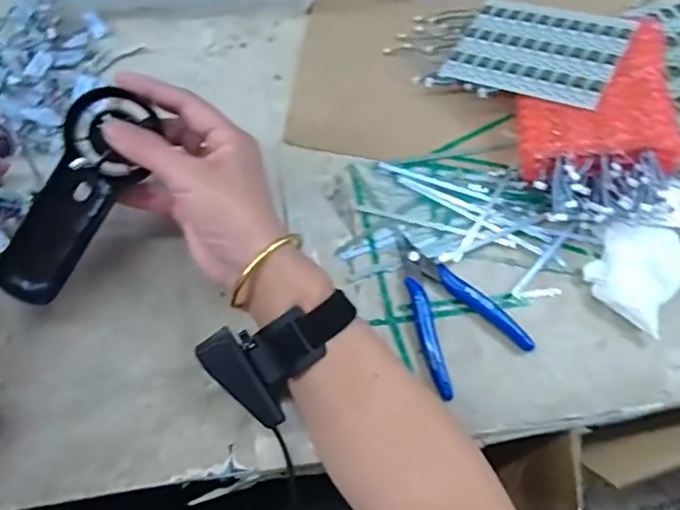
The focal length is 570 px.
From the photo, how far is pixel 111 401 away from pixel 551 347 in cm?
32.2

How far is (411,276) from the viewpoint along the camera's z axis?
436 mm

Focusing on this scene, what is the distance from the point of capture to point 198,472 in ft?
1.26

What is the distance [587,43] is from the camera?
1.516 ft

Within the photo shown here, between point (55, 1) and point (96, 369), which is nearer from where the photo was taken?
point (96, 369)

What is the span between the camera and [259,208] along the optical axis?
0.35 meters

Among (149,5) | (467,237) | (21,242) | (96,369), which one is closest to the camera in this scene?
(21,242)

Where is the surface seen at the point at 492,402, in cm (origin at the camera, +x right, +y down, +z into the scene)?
(11.1, 10.7, 41.8)

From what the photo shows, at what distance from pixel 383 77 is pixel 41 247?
0.31 m

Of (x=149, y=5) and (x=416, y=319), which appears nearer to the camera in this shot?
(x=416, y=319)

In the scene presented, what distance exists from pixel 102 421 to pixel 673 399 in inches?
15.98

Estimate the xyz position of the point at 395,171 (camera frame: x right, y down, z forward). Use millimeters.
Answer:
(46, -68, 469)

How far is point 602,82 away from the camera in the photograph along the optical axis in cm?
44.0

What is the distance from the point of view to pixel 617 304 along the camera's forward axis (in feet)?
1.42

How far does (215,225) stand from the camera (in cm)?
34.0

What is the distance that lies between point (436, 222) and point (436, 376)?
0.12 meters

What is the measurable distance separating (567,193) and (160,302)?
0.31 metres

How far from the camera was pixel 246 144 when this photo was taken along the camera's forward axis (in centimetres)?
37.7

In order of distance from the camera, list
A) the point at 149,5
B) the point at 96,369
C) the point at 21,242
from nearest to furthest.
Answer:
1. the point at 21,242
2. the point at 96,369
3. the point at 149,5

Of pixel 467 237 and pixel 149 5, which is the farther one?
pixel 149 5

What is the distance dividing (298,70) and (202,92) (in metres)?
0.08

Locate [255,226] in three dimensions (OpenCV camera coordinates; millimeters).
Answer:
(-50, -17, 336)

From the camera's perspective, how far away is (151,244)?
438mm
